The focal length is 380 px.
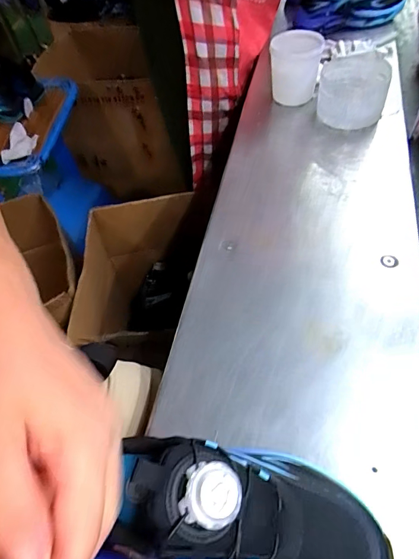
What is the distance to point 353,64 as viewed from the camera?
549 mm

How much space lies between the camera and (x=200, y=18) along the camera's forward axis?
0.60m

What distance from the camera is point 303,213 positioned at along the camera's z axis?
462 millimetres

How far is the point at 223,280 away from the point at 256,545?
253 millimetres

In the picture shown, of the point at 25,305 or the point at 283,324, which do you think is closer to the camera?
the point at 25,305

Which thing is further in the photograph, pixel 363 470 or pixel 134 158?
pixel 134 158

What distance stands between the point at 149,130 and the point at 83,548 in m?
1.12

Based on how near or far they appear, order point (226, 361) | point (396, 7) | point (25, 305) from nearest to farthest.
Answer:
1. point (25, 305)
2. point (226, 361)
3. point (396, 7)

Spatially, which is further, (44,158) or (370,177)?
(44,158)

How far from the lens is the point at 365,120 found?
0.53 meters

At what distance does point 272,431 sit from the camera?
12.54 inches

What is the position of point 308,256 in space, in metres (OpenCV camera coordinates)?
(0.111, -0.026, 0.426)

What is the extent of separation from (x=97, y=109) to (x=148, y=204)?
1.710 feet

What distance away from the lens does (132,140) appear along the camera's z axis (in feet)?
3.87

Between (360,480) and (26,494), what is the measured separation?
0.24 metres

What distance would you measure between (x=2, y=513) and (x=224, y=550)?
127 millimetres

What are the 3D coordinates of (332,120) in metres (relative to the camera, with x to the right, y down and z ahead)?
(0.174, -0.226, 0.543)

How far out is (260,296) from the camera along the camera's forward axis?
15.98 inches

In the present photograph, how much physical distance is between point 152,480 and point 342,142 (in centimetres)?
49.8

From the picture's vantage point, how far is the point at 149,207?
2.755 feet

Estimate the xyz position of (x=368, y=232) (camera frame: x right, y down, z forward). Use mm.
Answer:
(181, -53, 437)

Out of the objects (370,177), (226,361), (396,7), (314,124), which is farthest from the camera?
(396,7)

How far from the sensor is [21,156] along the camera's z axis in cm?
88.2
